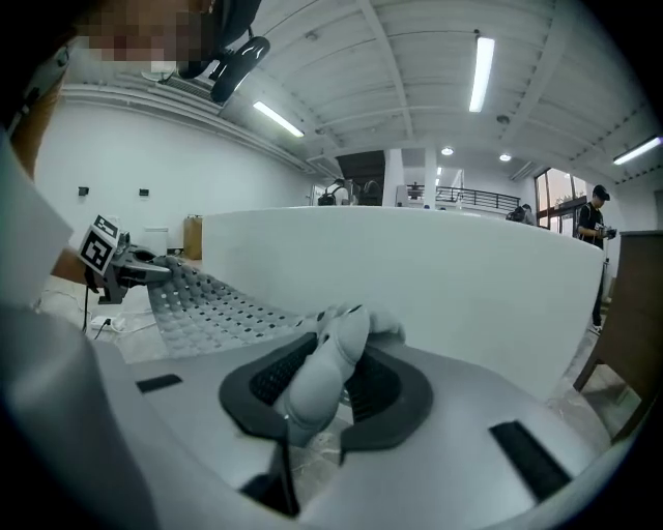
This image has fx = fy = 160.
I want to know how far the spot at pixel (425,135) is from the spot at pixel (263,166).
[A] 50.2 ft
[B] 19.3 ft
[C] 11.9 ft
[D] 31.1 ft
C
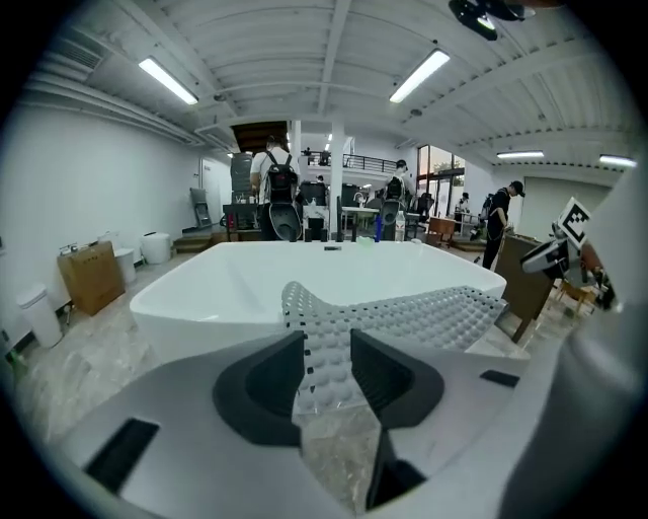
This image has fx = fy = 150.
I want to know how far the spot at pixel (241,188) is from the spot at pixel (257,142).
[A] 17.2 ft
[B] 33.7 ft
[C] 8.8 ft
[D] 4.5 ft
D
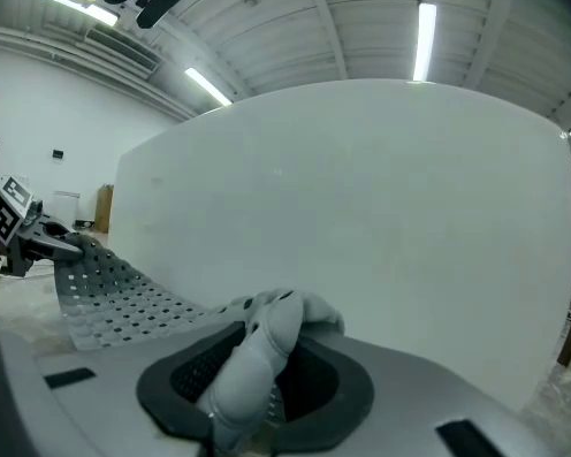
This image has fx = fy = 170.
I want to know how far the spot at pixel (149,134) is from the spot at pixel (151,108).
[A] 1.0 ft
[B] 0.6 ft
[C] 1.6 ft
C
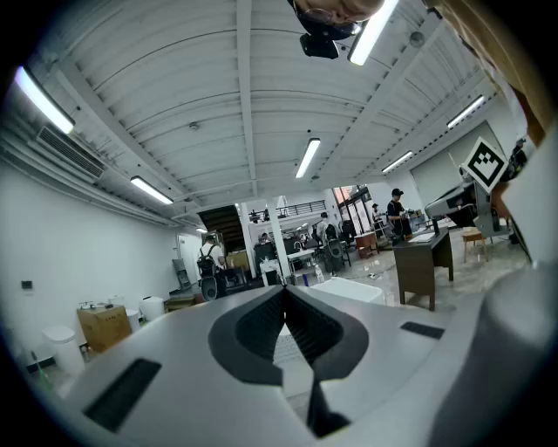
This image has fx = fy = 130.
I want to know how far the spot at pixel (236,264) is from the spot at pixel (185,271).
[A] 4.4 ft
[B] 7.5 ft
B
